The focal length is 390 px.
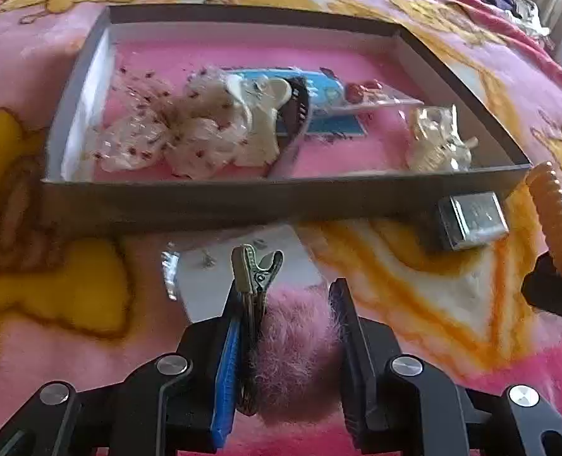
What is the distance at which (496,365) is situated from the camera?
18.9 cm

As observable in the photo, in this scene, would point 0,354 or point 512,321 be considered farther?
point 512,321

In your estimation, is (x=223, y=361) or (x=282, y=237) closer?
(x=223, y=361)

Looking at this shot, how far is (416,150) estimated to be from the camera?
23.4cm

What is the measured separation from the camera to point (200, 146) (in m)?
0.191

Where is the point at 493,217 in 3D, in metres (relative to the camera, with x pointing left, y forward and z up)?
(-0.137, 0.225, 0.005)

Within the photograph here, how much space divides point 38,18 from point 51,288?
34.4 cm

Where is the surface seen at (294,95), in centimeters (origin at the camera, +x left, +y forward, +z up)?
(-0.8, 23.3, 8.3)

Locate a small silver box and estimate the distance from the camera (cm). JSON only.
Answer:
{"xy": [470, 220], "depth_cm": 22.0}

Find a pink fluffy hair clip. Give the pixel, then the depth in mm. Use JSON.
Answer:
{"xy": [294, 353], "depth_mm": 95}

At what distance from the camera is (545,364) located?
19.2 centimetres

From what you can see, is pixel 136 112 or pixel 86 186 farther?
pixel 136 112

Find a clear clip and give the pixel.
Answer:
[439, 138]

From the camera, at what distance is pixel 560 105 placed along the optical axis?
417 mm

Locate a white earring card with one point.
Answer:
(224,276)

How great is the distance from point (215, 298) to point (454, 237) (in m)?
0.145

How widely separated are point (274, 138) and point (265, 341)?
5.58 inches

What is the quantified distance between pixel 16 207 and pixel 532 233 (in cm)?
34.8

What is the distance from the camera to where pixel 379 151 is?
267 mm

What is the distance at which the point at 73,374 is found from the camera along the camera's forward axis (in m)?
0.146

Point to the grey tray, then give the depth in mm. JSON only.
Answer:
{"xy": [287, 198], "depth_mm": 189}

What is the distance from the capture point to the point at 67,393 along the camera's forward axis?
0.070 meters
